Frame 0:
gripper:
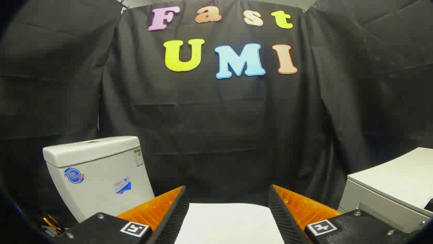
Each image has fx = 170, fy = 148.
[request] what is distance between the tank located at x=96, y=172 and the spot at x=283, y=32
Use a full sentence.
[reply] A straight line from the tank located at x=96, y=172 to the spot at x=283, y=32 would be 1772 mm long.
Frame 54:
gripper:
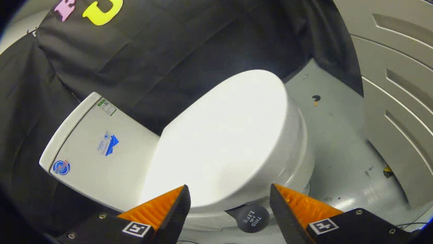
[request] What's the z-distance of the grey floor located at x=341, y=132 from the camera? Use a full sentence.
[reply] Measured from the camera, the grey floor located at x=341, y=132 is 543 mm away.
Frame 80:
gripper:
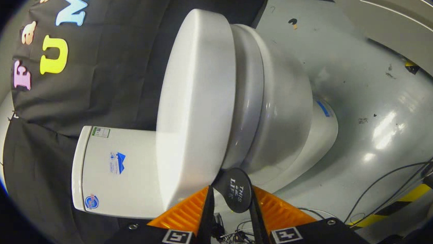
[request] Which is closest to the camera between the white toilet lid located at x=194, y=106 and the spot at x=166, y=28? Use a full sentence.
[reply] Of the two, the white toilet lid located at x=194, y=106 and the spot at x=166, y=28, the one nearest the camera is the white toilet lid located at x=194, y=106.
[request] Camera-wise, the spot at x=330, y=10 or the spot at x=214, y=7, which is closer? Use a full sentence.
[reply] Of the spot at x=214, y=7 and the spot at x=330, y=10, the one nearer the lens is the spot at x=330, y=10.
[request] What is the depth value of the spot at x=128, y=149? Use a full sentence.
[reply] The spot at x=128, y=149 lies at roughly 511 mm from the camera.
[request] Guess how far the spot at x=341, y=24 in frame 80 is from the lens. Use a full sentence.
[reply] From where the picture was taken, the spot at x=341, y=24 in frame 80 is about 378 mm away.
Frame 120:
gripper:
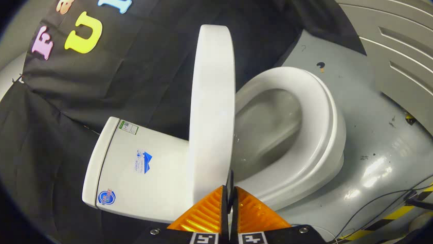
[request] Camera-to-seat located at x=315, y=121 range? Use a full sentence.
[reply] The camera is separated from the seat located at x=315, y=121 by 247 mm.
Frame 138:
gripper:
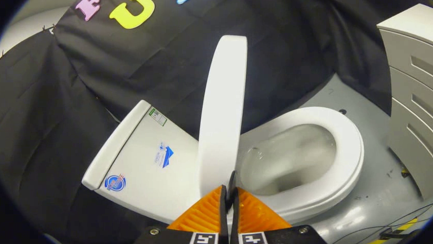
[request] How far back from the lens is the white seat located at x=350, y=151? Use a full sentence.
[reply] The white seat located at x=350, y=151 has a depth from the camera of 259 mm.
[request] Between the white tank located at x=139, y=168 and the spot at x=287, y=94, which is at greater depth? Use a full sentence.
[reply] Of the pair the white tank located at x=139, y=168 and the spot at x=287, y=94, the one farther out is the spot at x=287, y=94.
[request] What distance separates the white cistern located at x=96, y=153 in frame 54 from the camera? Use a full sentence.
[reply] The image puts the white cistern located at x=96, y=153 in frame 54 at a depth of 398 mm.
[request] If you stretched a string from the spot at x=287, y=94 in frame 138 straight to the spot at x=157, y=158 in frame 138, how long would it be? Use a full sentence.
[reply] The 3D distance between the spot at x=287, y=94 in frame 138 and the spot at x=157, y=158 in frame 138 comes to 1037 mm.
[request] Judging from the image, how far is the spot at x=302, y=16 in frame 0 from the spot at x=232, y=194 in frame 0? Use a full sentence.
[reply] As the crow flies, the spot at x=302, y=16 in frame 0 to the spot at x=232, y=194 in frame 0 is 2120 mm.
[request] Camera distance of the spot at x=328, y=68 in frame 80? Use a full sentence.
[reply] The camera's distance to the spot at x=328, y=68 in frame 80 comes out to 446 mm.
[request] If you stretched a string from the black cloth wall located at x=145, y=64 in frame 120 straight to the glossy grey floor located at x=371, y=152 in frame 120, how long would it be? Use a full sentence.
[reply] The distance from the black cloth wall located at x=145, y=64 in frame 120 to the glossy grey floor located at x=371, y=152 in frame 120 is 1287 mm.
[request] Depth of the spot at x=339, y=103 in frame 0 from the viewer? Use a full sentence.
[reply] The depth of the spot at x=339, y=103 in frame 0 is 910 mm.
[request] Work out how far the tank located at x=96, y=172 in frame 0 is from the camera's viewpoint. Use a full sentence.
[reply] The range from the camera to the tank located at x=96, y=172 in frame 0 is 360 mm.
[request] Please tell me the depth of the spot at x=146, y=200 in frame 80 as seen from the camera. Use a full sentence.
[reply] Seen from the camera, the spot at x=146, y=200 in frame 80 lies at a depth of 415 mm.
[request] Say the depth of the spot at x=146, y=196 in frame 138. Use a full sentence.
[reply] The distance between the lens and the spot at x=146, y=196 in frame 138 is 372 mm.
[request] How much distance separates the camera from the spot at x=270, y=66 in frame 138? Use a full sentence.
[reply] The spot at x=270, y=66 in frame 138 appears at a camera distance of 1043 mm.
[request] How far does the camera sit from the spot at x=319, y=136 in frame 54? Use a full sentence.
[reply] The distance from the camera to the spot at x=319, y=136 in frame 54 is 605 mm.
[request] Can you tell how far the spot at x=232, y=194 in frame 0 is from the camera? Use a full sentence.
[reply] The camera sees the spot at x=232, y=194 in frame 0 at a depth of 1192 mm.
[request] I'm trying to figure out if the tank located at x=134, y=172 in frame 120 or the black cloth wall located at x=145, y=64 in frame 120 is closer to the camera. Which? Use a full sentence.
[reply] Of the tank located at x=134, y=172 in frame 120 and the black cloth wall located at x=145, y=64 in frame 120, the lower depth value goes to the tank.
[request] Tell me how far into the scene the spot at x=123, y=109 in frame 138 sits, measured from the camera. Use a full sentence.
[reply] The depth at the spot at x=123, y=109 in frame 138 is 1093 mm.
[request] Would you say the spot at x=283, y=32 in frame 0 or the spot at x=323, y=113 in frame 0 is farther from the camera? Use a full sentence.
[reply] Of the spot at x=283, y=32 in frame 0 and the spot at x=323, y=113 in frame 0, the one farther from the camera is the spot at x=283, y=32 in frame 0.
